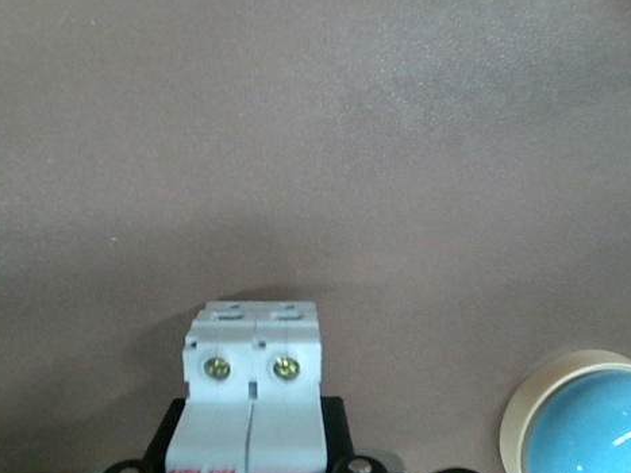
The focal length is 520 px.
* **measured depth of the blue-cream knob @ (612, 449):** 15.9cm
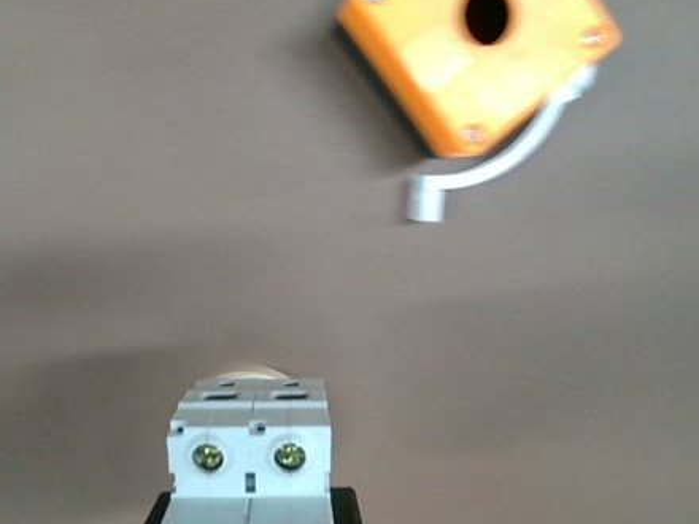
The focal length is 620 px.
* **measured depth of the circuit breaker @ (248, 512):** 12.6cm
